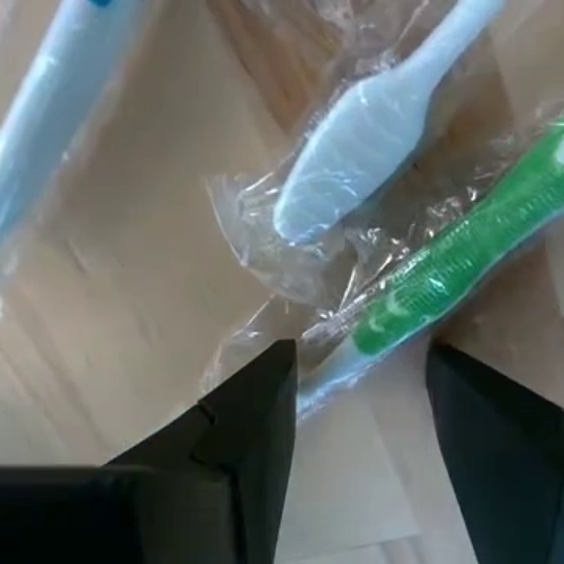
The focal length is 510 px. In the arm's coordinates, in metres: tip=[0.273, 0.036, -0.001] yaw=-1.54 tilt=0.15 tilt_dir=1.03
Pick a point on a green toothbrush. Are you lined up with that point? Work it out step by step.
Green toothbrush: at (492, 220)
Spot straight below the gripper: (369, 374)
Offset right in the picture ≈ 0.020 m
Offset up in the picture ≈ 0.035 m
Picture right, in the arm's axes = (cos(yaw), sin(yaw)) = (cos(-1.54), sin(-1.54)) = (0.031, -1.000)
Picture up, in the arm's axes = (-sin(yaw), cos(yaw)) = (1.000, 0.031)
Move = offset right × picture right + offset up × picture up = 0.020 × (0.031, -1.000) + 0.035 × (1.000, 0.031) = (0.036, -0.019) m
Goal = tip + move = (0.273, 0.036) + (0.036, -0.019) = (0.309, 0.017) m
Length of the move = √(0.036² + (-0.019)²) = 0.041 m
Lined up (within 0.02 m)? 0.041 ≥ 0.02, so no
